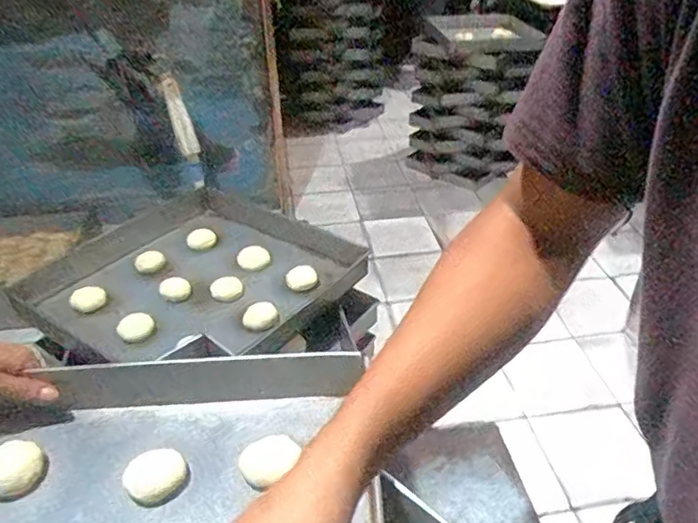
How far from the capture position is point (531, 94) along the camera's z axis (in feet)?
1.09

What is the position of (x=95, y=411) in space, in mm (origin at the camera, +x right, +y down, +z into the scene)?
(-279, 166, 637)

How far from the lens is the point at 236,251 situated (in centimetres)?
116.9

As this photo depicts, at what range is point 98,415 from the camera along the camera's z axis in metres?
0.63

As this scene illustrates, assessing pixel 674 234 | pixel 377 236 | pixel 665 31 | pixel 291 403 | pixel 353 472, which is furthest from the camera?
pixel 377 236

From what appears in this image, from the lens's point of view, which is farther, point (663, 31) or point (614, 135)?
point (614, 135)

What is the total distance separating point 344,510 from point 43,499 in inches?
15.10

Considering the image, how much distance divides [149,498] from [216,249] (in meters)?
0.67

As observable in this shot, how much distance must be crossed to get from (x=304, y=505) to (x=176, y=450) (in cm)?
31.1

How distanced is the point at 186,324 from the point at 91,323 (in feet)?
0.59

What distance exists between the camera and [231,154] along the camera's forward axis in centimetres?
210.8

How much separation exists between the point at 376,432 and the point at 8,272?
98.31 inches

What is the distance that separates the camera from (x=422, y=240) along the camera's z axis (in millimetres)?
2380

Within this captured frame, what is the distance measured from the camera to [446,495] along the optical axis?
67.7cm

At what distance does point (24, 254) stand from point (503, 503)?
2362 millimetres

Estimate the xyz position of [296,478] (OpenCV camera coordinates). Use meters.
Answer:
(-0.031, 0.128, 0.337)

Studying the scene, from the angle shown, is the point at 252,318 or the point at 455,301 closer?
the point at 455,301

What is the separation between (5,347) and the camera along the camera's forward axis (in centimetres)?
61.7

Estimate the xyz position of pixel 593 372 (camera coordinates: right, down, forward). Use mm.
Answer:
(753, 344, 1736)

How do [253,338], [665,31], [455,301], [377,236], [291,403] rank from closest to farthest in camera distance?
[665,31] → [455,301] → [291,403] → [253,338] → [377,236]

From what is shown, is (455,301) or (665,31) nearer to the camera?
(665,31)

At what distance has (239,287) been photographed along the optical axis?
41.69 inches

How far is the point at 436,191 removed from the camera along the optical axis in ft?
8.50
